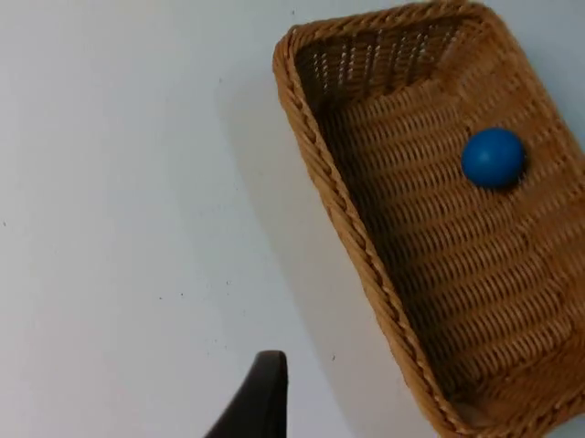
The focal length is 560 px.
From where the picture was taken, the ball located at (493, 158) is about 16.1 inches away.
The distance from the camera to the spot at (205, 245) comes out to 15.4 inches.
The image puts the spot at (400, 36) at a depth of 16.7 inches.
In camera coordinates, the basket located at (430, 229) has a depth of 16.6 inches.
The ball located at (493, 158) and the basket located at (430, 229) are 2.7 inches apart.
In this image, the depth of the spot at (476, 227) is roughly 16.9 inches.
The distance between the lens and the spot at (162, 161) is 16.1 inches.
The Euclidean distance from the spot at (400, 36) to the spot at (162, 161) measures 7.9 inches.
